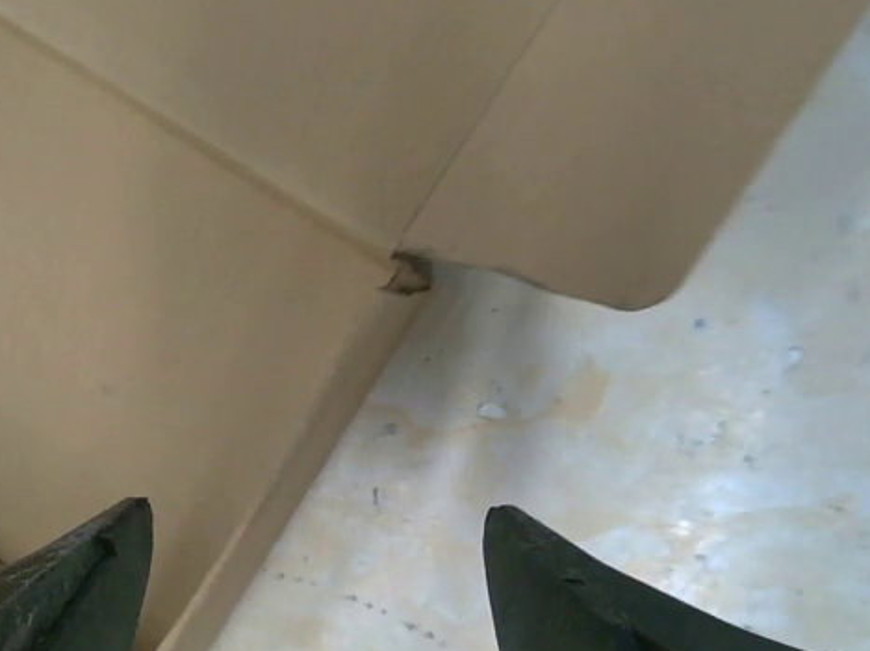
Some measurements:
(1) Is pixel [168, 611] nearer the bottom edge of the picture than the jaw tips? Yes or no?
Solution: Yes.
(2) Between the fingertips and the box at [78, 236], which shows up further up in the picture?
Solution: The box at [78, 236].
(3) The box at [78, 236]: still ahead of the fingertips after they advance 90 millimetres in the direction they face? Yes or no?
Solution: Yes.
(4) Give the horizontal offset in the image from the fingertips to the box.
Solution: Left: 83 millimetres.
